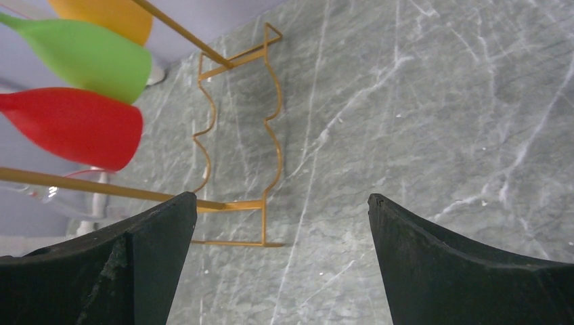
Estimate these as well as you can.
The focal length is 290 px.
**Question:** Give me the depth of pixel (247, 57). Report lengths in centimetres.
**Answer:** 47.2 centimetres

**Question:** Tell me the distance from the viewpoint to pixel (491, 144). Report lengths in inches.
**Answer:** 12.0 inches

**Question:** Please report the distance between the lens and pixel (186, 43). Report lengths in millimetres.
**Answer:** 613 millimetres

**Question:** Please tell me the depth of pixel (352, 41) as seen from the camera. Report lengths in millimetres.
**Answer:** 425 millimetres

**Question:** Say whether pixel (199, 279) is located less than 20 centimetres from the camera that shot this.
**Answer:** No

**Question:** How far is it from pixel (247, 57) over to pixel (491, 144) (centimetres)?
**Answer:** 35.9 centimetres

